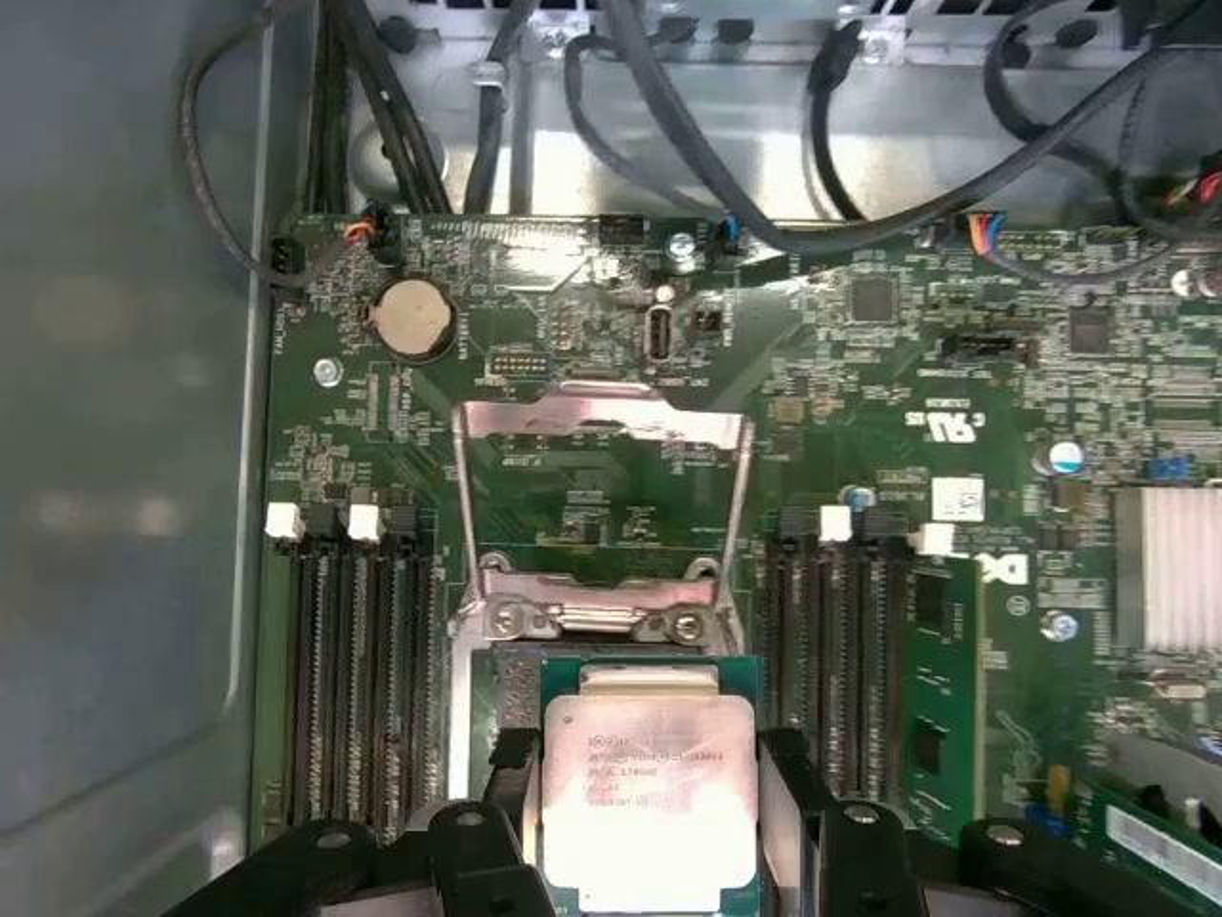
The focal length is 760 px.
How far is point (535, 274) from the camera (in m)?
0.20
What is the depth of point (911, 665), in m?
0.18
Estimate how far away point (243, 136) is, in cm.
19.2
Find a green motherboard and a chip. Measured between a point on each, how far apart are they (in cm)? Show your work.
Green motherboard: at (930, 392), depth ≈ 20.1 cm
Chip: at (871, 295), depth ≈ 20.3 cm
Offset across the image ≈ 3.0 cm
Depth offset = 20.3 - 20.1 = 0.2 cm
Total distance = √(offset across the image² + depth offset²) = √(3.0² + 0.2²) = 3.0 cm
